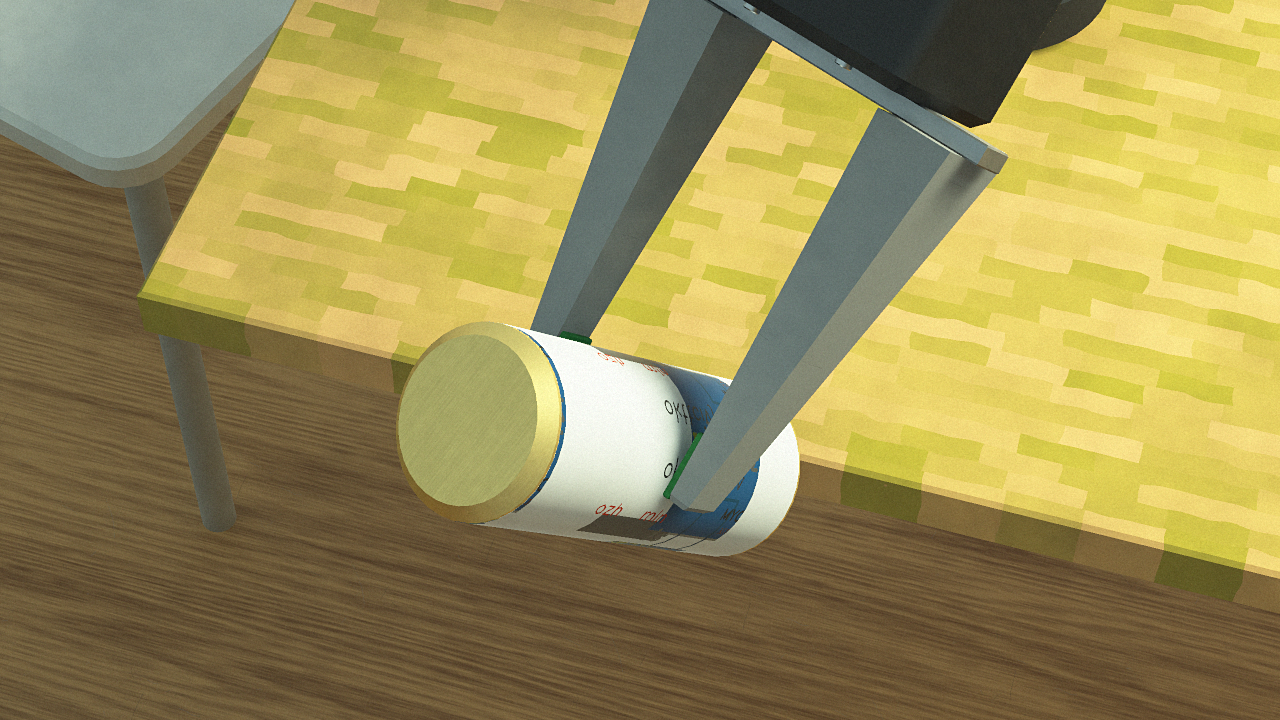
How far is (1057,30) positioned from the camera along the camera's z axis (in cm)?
118.6

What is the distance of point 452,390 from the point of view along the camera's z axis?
667mm

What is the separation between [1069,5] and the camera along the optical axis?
1175mm

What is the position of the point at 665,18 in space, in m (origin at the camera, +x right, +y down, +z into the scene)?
(0.007, -0.095, 0.711)

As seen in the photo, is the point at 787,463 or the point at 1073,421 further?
the point at 1073,421

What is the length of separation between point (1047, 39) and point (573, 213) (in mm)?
519

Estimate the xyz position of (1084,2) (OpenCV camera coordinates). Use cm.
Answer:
(20.6, -16.6, 118.2)

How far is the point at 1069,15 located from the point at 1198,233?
0.12 m

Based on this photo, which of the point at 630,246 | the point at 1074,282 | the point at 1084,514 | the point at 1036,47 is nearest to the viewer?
the point at 630,246

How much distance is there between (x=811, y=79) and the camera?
118.4 cm

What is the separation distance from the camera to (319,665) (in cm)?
201.4

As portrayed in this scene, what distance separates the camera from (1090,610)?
2049 millimetres

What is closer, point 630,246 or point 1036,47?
point 630,246

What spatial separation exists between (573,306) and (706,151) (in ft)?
1.46

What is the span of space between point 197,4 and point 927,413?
90.0cm

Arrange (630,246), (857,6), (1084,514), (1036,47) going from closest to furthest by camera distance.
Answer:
(857,6) → (630,246) → (1084,514) → (1036,47)

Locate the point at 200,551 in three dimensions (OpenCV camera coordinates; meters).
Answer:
(-0.358, 0.156, 2.077)

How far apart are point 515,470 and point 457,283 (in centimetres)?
46.4

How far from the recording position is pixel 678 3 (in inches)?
27.91

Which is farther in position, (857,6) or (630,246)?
(630,246)

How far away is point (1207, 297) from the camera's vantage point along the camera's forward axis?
1108mm

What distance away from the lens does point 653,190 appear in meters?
0.72

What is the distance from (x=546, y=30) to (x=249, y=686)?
93.7 cm
